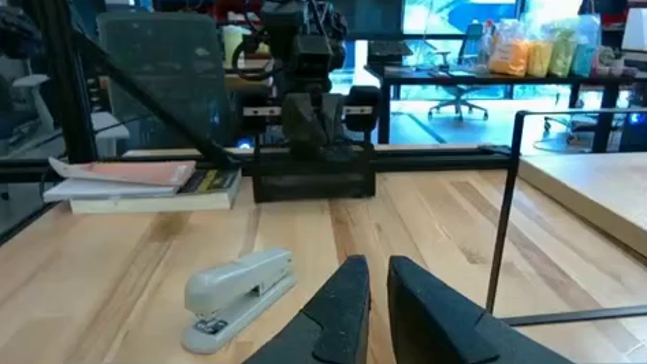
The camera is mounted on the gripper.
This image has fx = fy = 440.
The distance from the camera to the spot at pixel (x=367, y=212) comes out to 572 millimetres.
The spot at pixel (x=285, y=69) is at a depth of 571 millimetres.
In the real scene, the spot at pixel (x=441, y=73) and the spot at pixel (x=530, y=49) are separated by 437 millimetres, point to point.
Judging by eye, the spot at pixel (x=234, y=149) is 774 millimetres from the camera.
The z-distance from the camera to the spot at pixel (x=439, y=8) is 3840 millimetres.
The direct distance between the spot at pixel (x=285, y=69) and the spot at pixel (x=367, y=212) works out to 209 millimetres.
The range from the camera to the spot at pixel (x=386, y=219) is 553 millimetres.
